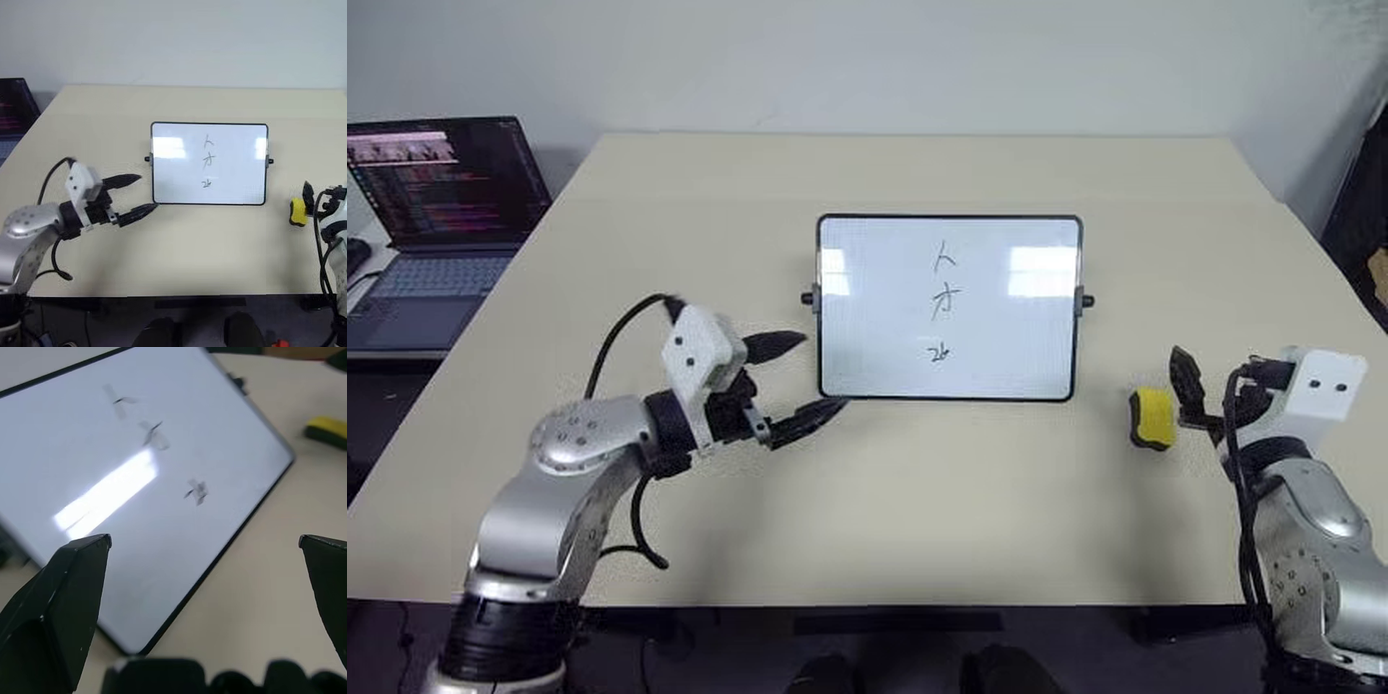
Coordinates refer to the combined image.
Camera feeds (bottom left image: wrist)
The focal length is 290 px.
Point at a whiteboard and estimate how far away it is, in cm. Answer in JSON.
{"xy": [81, 475], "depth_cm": 20.0}
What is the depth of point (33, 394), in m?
0.204
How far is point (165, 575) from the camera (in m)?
0.203
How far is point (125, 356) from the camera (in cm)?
25.9
